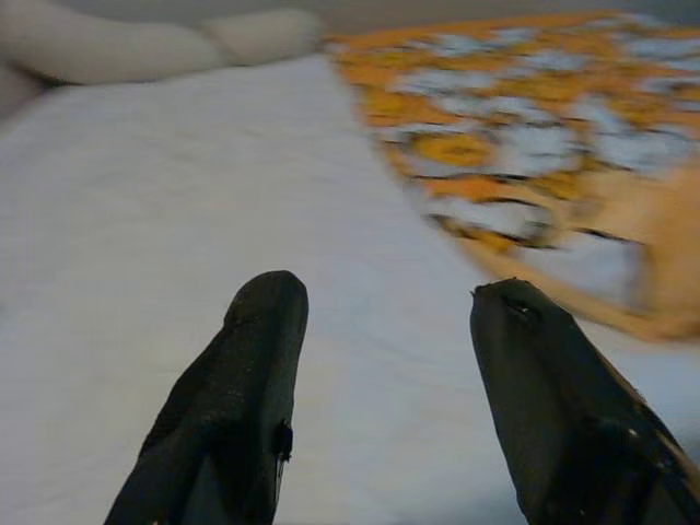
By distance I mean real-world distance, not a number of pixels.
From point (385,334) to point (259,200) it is 27.5 cm.
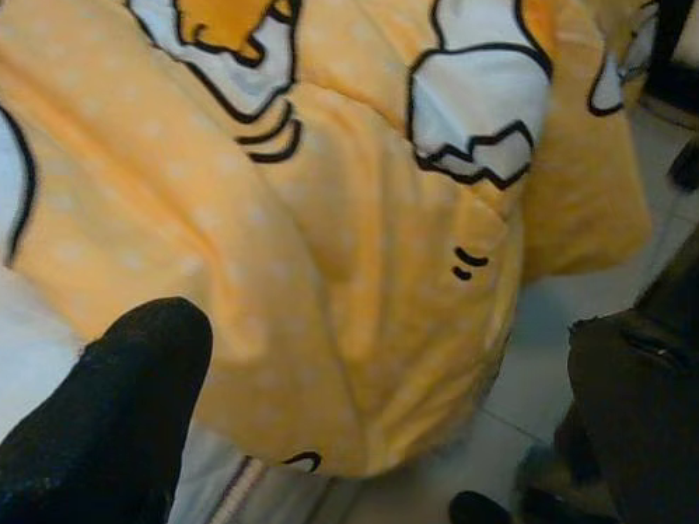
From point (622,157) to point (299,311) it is 33.6 cm.
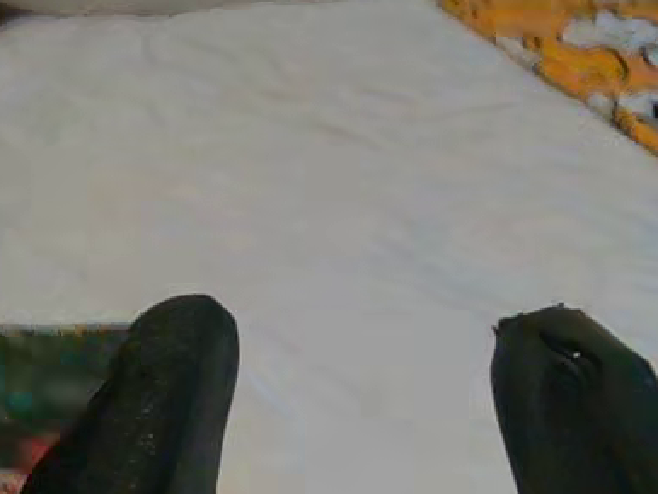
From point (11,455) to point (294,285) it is 21.1 cm.
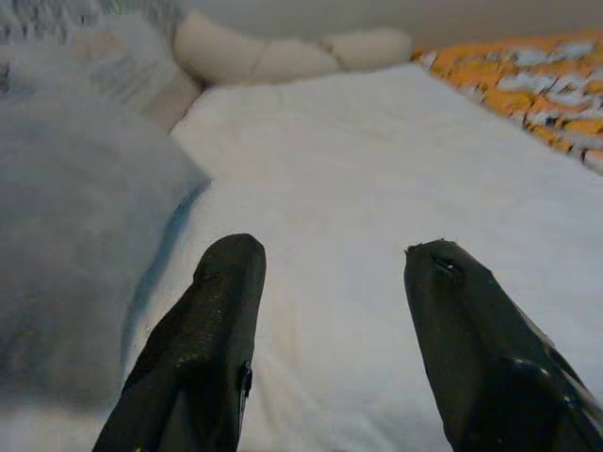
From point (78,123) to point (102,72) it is 37.1 cm.
